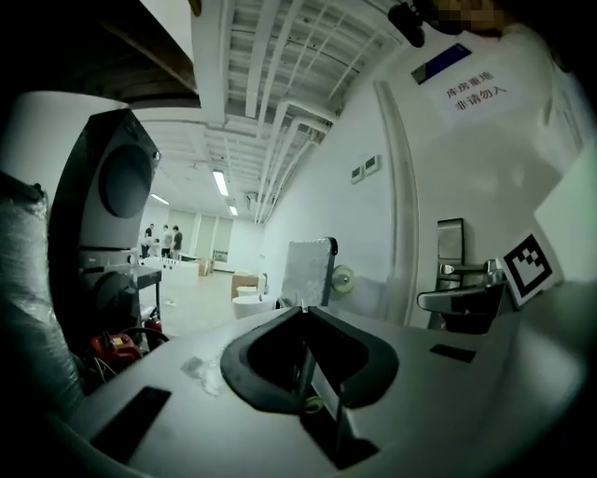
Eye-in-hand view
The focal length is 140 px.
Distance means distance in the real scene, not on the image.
Input: Please determine how far apart the spot at (234, 183) and the spot at (383, 312) are. Round it.
Output: 3.6 m.
Input: Please determine how far apart the spot at (381, 309) and the spot at (318, 147) are. Round it.
Output: 1.5 m.
Input: Please determine how far apart the spot at (206, 280) and the spot at (222, 128) are. Round it.
Output: 4.1 m.
Input: Compute the depth of the spot at (318, 147) in camera coordinates. Round it.
Output: 1.4 m.
Input: Work out which of the spot at (383, 312) and the spot at (222, 128) is closer to the camera.
Output: The spot at (383, 312).
